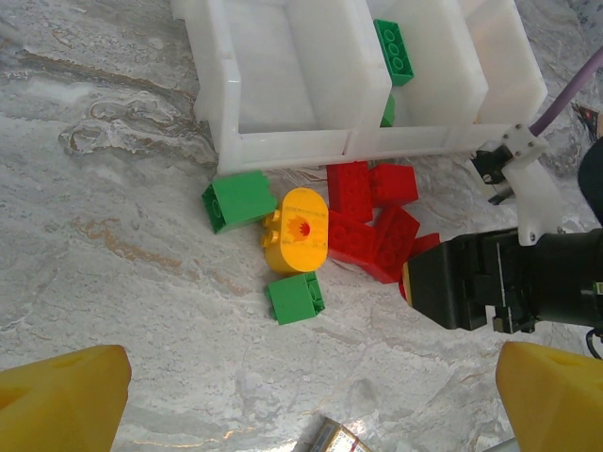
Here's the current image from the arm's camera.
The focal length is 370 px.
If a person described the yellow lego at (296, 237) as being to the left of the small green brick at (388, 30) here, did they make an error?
no
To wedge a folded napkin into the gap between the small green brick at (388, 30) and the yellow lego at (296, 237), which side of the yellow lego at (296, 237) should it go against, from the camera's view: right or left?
right
